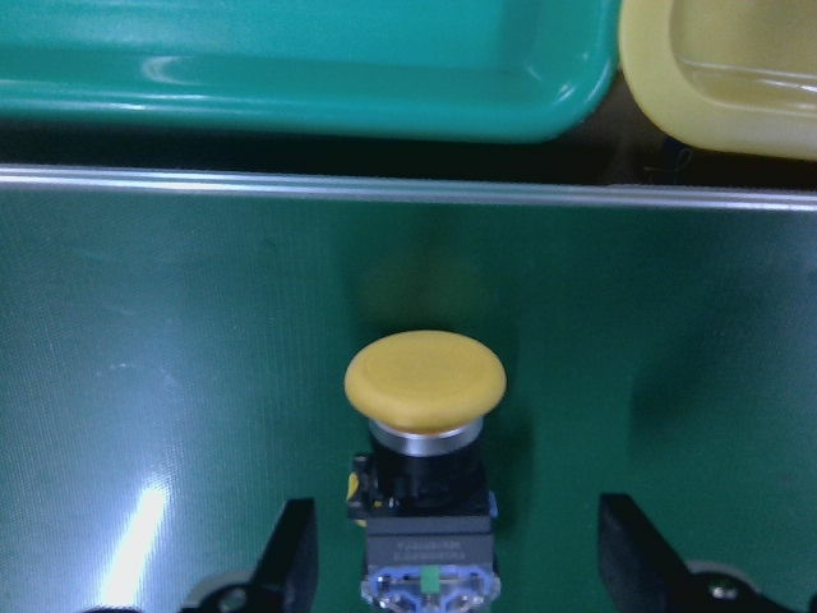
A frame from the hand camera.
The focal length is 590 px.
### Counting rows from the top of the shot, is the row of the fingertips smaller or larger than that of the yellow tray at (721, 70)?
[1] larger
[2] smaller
[1]

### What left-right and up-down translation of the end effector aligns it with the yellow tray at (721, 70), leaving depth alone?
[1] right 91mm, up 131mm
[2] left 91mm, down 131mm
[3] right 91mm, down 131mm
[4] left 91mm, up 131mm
[1]

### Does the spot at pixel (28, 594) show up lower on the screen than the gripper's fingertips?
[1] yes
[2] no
[1]

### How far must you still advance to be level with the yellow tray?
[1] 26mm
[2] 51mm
[2]

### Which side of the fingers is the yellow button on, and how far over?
left 9mm

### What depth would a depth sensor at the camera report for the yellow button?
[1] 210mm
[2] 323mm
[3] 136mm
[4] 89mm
[3]

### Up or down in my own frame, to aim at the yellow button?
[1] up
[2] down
[1]

